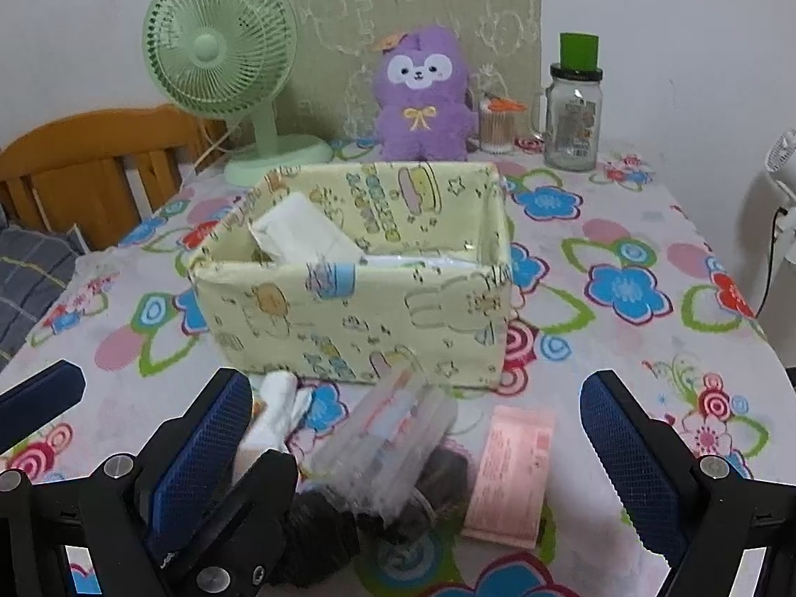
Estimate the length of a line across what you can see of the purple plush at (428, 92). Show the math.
Physical size ≈ 13.1 cm
Opposite edges: (374, 94), (467, 92)
Size in the image = sqrt((467 - 374)^2 + (94 - 92)^2) = 93 px
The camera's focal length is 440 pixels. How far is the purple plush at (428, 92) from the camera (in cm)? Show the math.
Distance = focal length * physical size / size in the image = 440 * 13.1 / 93 = 62.0 cm
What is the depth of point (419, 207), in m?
0.366
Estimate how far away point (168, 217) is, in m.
0.534
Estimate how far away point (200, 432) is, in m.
0.082
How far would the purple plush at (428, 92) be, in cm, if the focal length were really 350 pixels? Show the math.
Distance = focal length * physical size / size in the image = 350 * 13.1 / 93 = 49.3 cm
